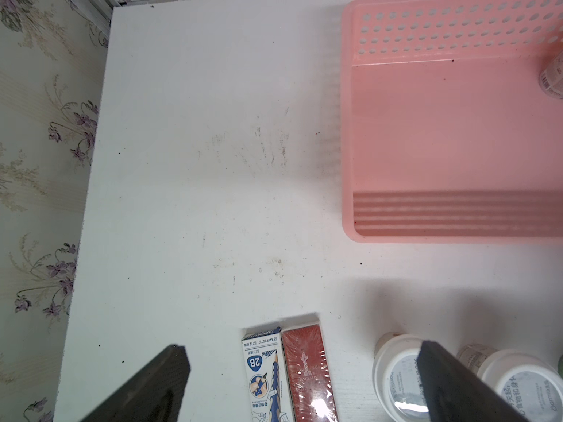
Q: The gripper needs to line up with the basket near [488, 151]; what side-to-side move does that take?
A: 9.2 in right.
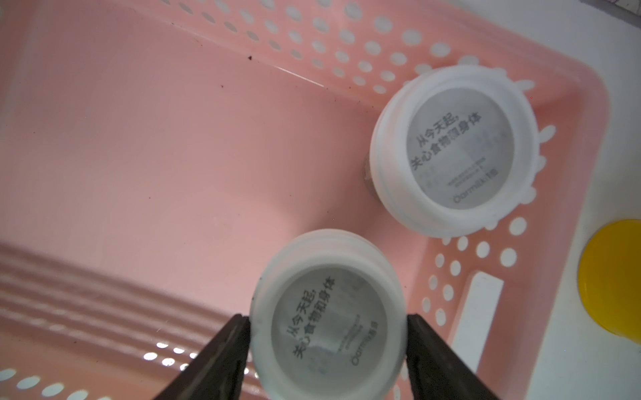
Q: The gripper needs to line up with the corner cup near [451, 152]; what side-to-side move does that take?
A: 2.2 in right.
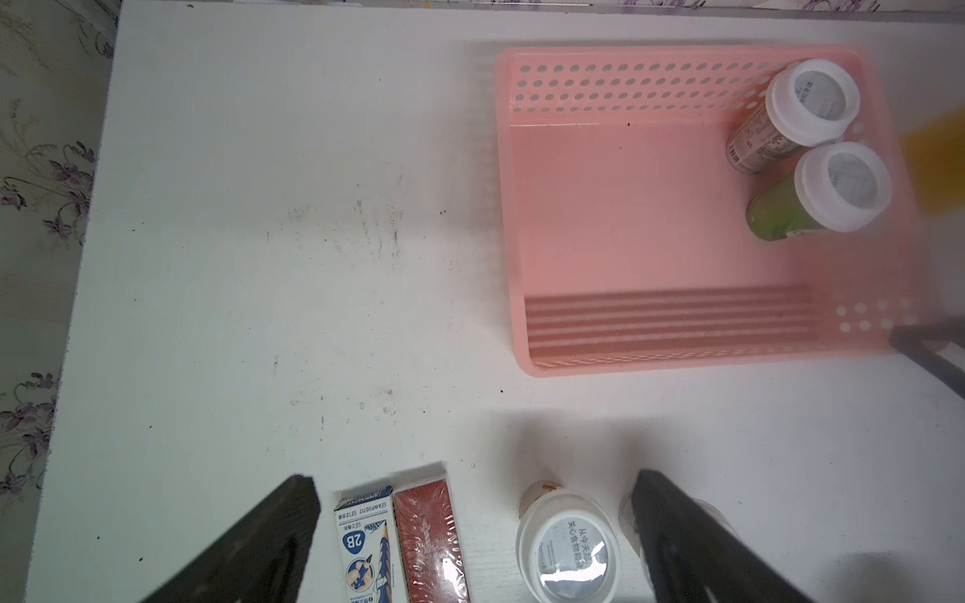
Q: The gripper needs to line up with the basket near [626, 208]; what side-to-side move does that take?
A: 6.1 in right.
